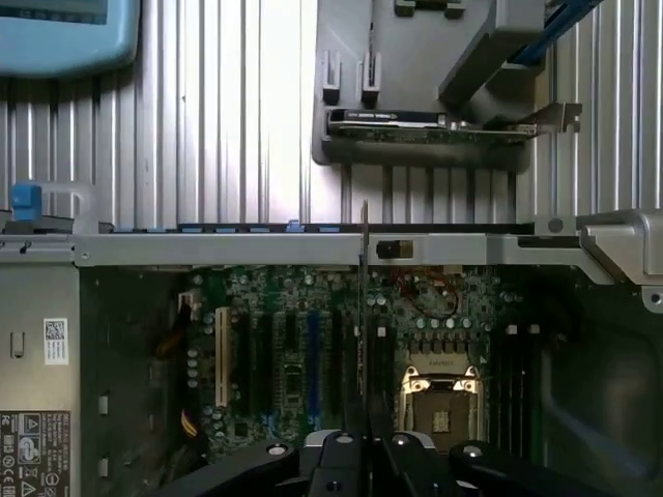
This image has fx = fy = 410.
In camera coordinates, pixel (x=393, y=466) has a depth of 9 centimetres.
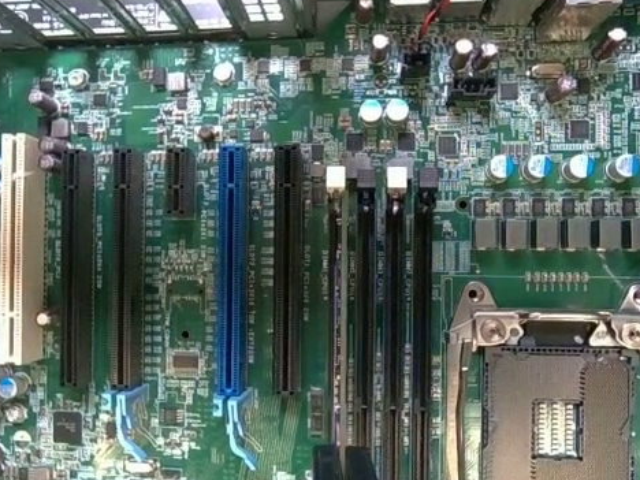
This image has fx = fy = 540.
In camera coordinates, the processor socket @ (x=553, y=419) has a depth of 19 centimetres.
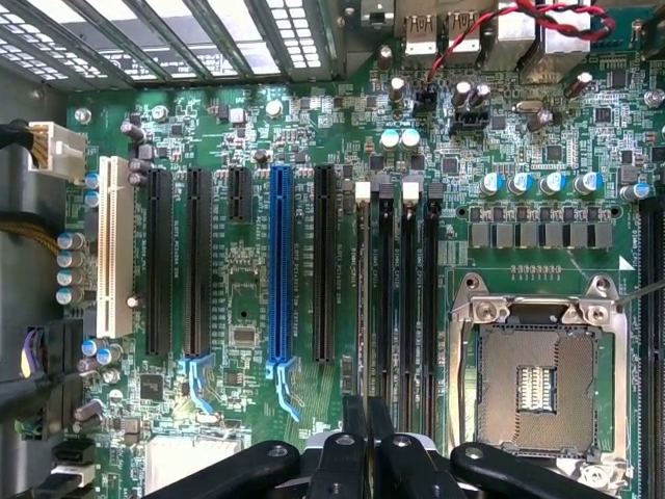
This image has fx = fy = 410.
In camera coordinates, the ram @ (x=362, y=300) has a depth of 19 centimetres.
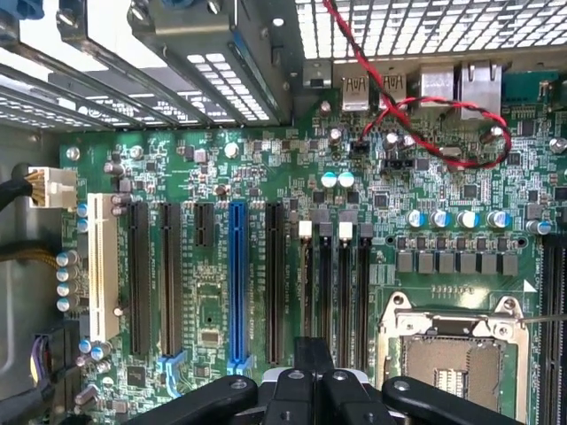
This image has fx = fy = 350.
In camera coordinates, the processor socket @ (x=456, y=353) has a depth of 19 centimetres.
